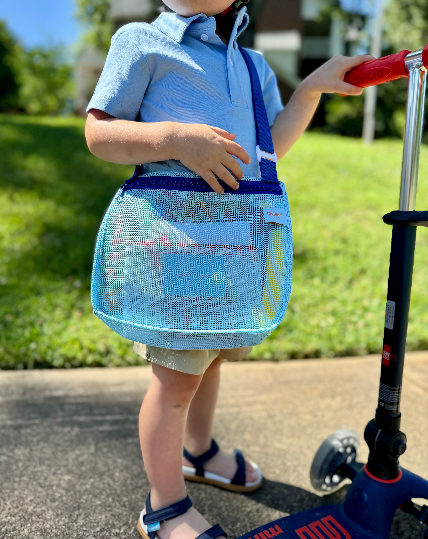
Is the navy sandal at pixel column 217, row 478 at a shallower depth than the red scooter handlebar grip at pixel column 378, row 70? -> no
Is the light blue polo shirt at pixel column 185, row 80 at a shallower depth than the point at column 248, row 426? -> yes
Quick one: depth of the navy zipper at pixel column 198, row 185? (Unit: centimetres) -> 100.5 cm
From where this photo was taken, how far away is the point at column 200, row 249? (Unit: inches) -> 38.5 in
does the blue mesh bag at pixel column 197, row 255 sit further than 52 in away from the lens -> no
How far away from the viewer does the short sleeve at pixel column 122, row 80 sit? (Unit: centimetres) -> 100.2 cm
